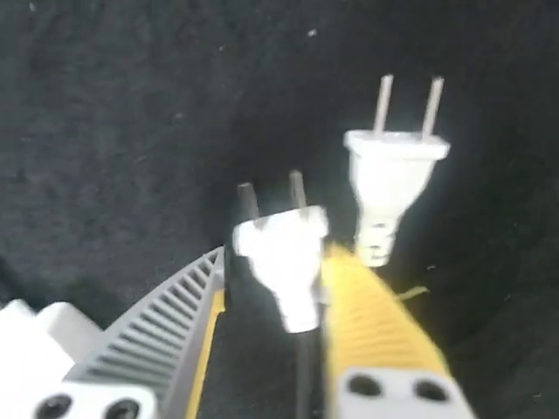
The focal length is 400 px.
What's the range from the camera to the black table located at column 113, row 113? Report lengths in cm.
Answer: 10.7 cm
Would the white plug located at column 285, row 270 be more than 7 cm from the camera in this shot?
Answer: yes
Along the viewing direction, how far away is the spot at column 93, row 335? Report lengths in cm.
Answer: 12.5 cm
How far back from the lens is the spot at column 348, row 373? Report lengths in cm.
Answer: 7.9 cm
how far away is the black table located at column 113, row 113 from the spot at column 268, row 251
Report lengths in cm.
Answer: 5.6 cm
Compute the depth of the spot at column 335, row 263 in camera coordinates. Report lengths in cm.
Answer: 11.3 cm
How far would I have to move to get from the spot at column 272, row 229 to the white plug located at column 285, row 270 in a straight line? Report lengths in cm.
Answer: 1.2 cm
